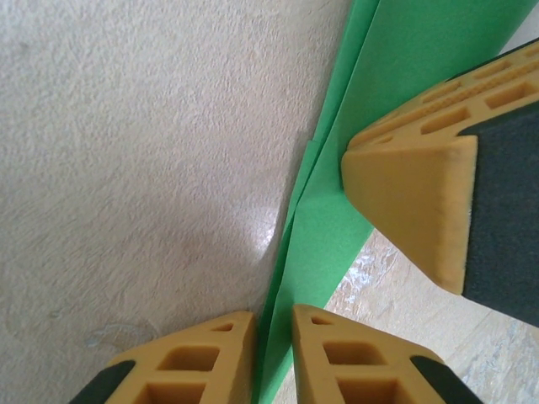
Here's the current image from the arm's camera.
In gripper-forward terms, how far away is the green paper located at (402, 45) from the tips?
34 mm
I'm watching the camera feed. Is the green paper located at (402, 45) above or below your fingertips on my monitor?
Above
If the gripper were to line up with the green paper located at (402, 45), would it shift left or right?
Right
